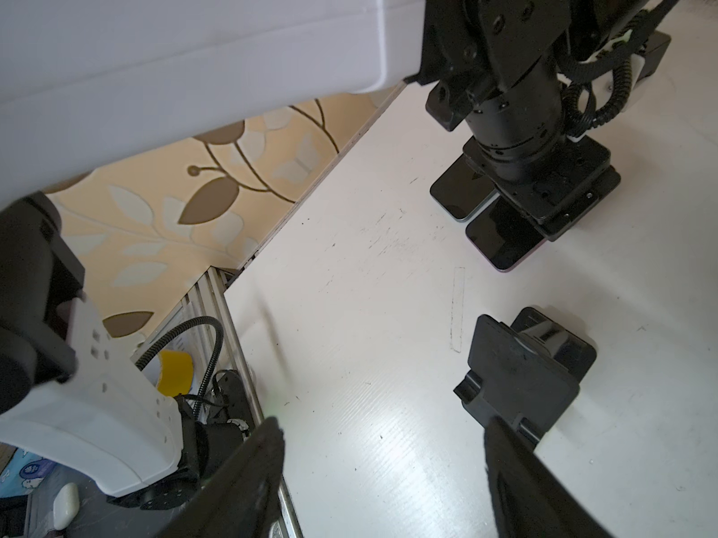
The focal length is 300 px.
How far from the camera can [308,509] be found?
0.352 m

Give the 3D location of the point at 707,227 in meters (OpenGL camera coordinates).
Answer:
(0.297, 0.033, -0.235)

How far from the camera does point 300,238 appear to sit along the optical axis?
50.0 cm

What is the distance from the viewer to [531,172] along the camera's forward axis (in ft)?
0.752

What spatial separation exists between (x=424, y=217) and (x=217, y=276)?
419 millimetres

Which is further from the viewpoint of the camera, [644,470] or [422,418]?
[422,418]

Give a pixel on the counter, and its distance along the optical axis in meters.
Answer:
(361, 327), 0.387 meters

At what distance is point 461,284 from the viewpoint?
334 millimetres

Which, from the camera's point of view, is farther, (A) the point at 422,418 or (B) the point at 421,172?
(B) the point at 421,172

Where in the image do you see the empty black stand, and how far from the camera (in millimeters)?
(520,373), 196 millimeters

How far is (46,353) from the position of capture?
17.1 centimetres

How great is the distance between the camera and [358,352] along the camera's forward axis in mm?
379

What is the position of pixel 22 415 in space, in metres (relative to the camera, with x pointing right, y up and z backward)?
(-0.216, -0.088, -0.212)

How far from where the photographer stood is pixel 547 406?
0.190m

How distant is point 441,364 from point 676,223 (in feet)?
0.802

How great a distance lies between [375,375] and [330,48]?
315mm

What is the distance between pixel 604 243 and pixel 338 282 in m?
0.309

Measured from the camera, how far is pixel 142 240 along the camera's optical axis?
1.680 ft

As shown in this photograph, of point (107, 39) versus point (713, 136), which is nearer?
point (107, 39)
